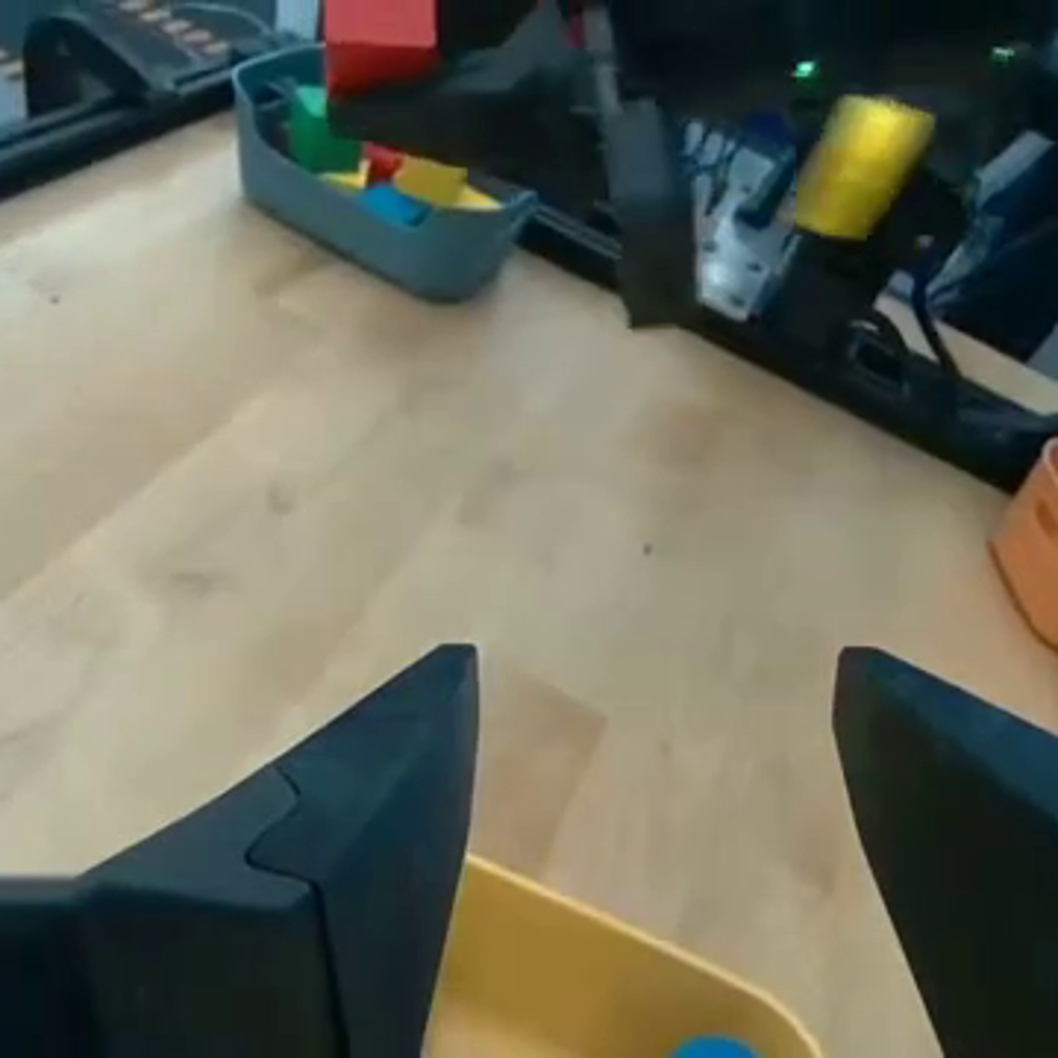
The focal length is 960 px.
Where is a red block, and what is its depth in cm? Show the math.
Location: (389, 54)
Endpoints: (324, 47), (436, 47)
Apparent size = 436 − 324 = 112 px
Actual size ≈ 3.2 cm
Distance = focal length × actual size ÷ apparent size = 960 × 3.2 ÷ 112 = 27.4 cm
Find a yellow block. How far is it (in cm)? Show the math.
Location: (877, 133)
Endpoints: (818, 147), (901, 190)
Apparent size = √((901 − 818)² + (190 − 147)²) = 93 px
Actual size ≈ 4.7 cm
Distance = focal length × actual size ÷ apparent size = 960 × 4.7 ÷ 93 = 48.5 cm
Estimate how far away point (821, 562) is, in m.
0.443
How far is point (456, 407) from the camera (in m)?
0.437
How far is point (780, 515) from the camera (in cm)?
45.8
